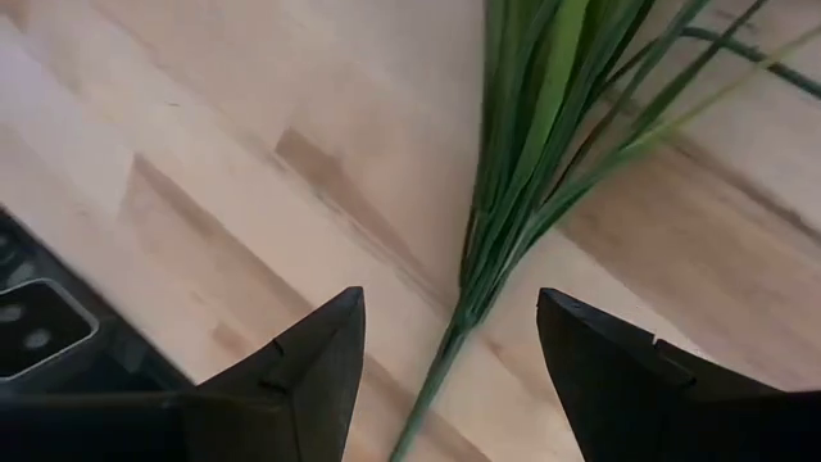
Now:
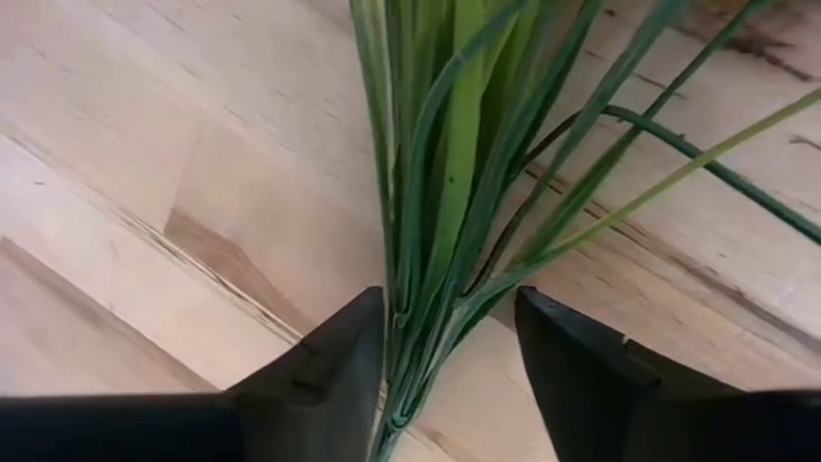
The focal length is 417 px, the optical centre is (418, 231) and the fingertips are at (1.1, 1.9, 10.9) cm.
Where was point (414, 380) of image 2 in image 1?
[488, 281]
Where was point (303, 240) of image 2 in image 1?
[401, 159]
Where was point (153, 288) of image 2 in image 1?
[259, 201]
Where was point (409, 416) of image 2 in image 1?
[479, 315]
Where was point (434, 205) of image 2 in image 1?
[530, 109]
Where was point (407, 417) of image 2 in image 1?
[476, 316]
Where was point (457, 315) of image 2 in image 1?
[531, 220]
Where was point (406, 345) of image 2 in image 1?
[486, 248]
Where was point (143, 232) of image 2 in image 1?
[257, 150]
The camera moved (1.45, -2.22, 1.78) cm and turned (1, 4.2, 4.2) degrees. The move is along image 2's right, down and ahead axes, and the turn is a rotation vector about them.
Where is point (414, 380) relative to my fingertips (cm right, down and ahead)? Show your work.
Match in image 1: (488, 281)
Lens distortion: small
With the camera's turn undone = (488, 281) rotated by (-1, -4.2, -4.2) degrees = (461, 284)
Parallax in y = 284 - 380 = -96 px
Pixels from centre = 284 - 231 = 53 px
Depth = (focal length * move down - pixels from centre * move ahead) / parallax = (417 * (-2.22) - 53 * 1.78) / (-96) = (-925.74 - 94.34) / (-96) = -1020.08 / (-96) = 10.6 cm
Right of the camera = (x - centre x) * depth / focal length = (414 - 418) * 10.6 / 417 = -0.1 cm
Down from the camera = (y - centre y) * depth / focal length = (380 - 231) * 10.6 / 417 = 3.8 cm
From the fingertips = (right, down, depth) - fingertips = (-0.1, 3.8, 10.6) - (1.1, 1.9, 10.9) = (-1.2, 1.9, -0.3) cm
Between the fingers? maybe
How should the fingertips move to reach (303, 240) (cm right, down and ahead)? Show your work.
Match in image 1: (401, 159)
Lens distortion: small
With the camera's turn undone = (401, 159) rotated by (-1, -4.2, -4.2) degrees = (365, 169)
Parallax in y = 169 - 240 = -71 px
Pixels from centre = 169 - 231 = -62 px
Depth = (focal length * move down - pixels from centre * move ahead) / parallax = (417 * (-2.22) - (-62) * 1.78) / (-71) = (-925.74 - (-110.36)) / (-71) = -815.38 / (-71) = 11.5 cm
Right of the camera = (x - centre x) * depth / focal length = (303 - 418) * 11.5 / 417 = -3.2 cm
Down from the camera = (y - centre y) * depth / focal length = (240 - 231) * 11.5 / 417 = 0.2 cm
From the fingertips = (right, down, depth) - fingertips = (-3.2, 0.2, 11.5) - (1.1, 1.9, 10.9) = (-4.3, -1.7, 0.6) cm
Between the fingers? maybe
